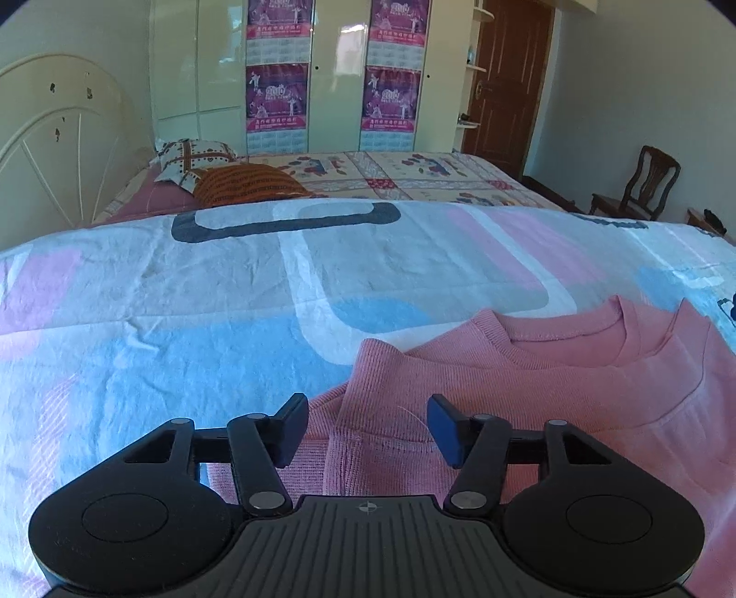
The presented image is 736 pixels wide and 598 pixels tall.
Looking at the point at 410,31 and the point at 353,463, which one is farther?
the point at 410,31

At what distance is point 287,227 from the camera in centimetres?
33.2

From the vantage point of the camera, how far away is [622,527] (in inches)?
1.69

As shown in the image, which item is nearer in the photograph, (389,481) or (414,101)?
(389,481)

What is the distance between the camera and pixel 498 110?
105.18 inches

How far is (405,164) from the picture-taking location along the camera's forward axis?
155.9cm

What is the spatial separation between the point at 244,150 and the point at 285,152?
0.889 feet

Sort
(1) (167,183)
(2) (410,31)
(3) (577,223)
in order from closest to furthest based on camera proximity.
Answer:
(3) (577,223), (1) (167,183), (2) (410,31)

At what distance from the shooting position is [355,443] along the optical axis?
0.149 meters

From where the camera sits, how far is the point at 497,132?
2835mm

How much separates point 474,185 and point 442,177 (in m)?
0.152

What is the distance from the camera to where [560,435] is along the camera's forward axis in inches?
3.25

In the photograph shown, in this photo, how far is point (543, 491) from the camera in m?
0.059

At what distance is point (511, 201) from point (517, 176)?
92.42 inches

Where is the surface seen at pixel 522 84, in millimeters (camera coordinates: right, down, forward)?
(1479, -2269, 2524)

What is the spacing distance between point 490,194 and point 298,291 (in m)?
1.347

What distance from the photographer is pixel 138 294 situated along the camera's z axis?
9.19 inches

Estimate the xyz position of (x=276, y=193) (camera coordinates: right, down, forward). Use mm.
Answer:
(-302, -405, 1037)

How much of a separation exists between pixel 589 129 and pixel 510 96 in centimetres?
82.5

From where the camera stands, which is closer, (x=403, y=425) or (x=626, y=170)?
(x=403, y=425)

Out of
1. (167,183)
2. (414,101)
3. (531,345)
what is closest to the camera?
(531,345)

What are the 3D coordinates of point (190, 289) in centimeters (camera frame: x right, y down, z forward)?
(-14.2, -2.4, 24.6)

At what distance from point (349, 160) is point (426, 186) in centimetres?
43.2
